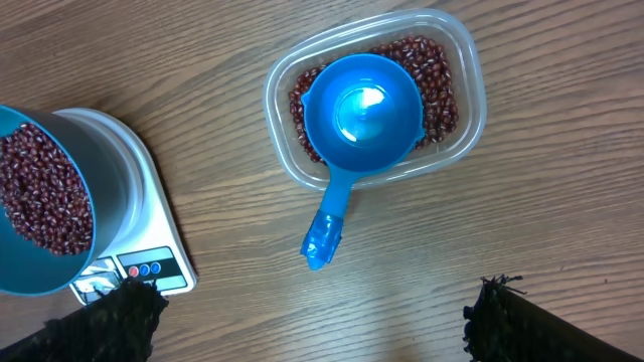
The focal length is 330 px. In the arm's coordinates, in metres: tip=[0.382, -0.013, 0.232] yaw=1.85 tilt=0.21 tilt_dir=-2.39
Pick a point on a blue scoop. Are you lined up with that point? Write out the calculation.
Blue scoop: at (363, 104)
Going straight down, the gripper lands at: (341, 175)
Offset right in the image ≈ 0.016 m
Offset up in the image ≈ 0.053 m
Image right, in the arm's axes = (cos(yaw), sin(yaw)) = (cos(1.85), sin(1.85)) = (-0.276, 0.961)
Image up, in the arm's axes = (-sin(yaw), cos(yaw)) = (-0.961, -0.276)
Move = offset right · image right + offset up · image up = 0.016 · (-0.276, 0.961) + 0.053 · (-0.961, -0.276) = (-0.055, 0.001) m
Goal = tip + move = (0.382, -0.013) + (-0.055, 0.001) = (0.327, -0.012) m
Length of the move = √((-0.055)² + 0.001²) = 0.055 m
Lined up (within 0.02 m)? 0.055 ≥ 0.02, so no
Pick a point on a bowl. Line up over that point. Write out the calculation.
Bowl: at (349, 39)
Going straight down, the gripper lands at: (341, 175)
Offset right in the image ≈ 0.004 m
Offset up in the image ≈ 0.099 m
Image right, in the arm's axes = (cos(yaw), sin(yaw)) = (cos(1.85), sin(1.85)) = (-0.276, 0.961)
Image up, in the arm's axes = (-sin(yaw), cos(yaw)) = (-0.961, -0.276)
Move = offset right · image right + offset up · image up = 0.004 · (-0.276, 0.961) + 0.099 · (-0.961, -0.276) = (-0.096, -0.023) m
Goal = tip + move = (0.382, -0.013) + (-0.096, -0.023) = (0.286, -0.036) m
Length of the move = √((-0.096)² + (-0.023)²) = 0.099 m
Lined up to begin with (within 0.02 m)? 0.099 ≥ 0.02, so no
